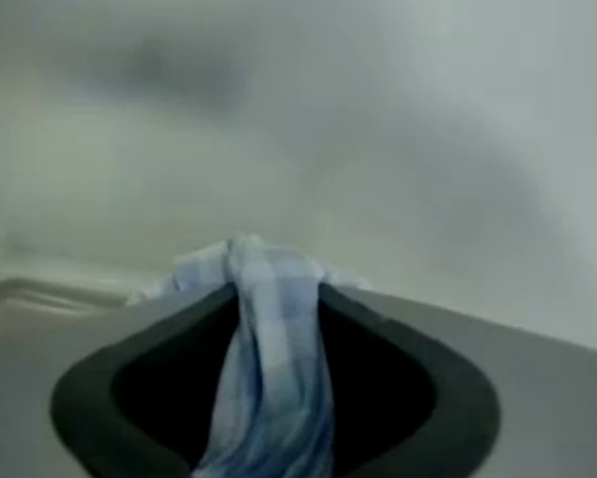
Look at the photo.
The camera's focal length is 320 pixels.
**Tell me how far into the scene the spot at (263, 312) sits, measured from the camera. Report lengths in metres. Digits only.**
0.113

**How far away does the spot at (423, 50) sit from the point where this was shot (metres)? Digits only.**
0.225

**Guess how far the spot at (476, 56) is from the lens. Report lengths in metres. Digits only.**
0.229

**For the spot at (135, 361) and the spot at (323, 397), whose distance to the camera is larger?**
spot at (323, 397)

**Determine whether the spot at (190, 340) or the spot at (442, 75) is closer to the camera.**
spot at (190, 340)

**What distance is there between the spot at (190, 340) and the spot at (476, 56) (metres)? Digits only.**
0.293

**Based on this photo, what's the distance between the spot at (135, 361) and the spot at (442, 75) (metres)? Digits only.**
0.285

